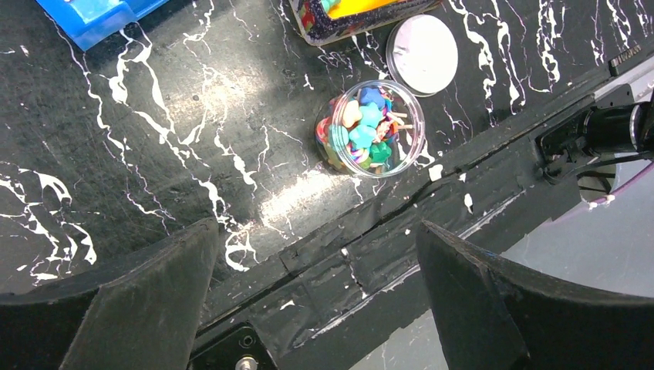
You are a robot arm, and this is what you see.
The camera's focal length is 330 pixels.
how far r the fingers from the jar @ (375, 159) Distance from the claw tips to the jar @ (375, 159) is estimated at 7 inches.
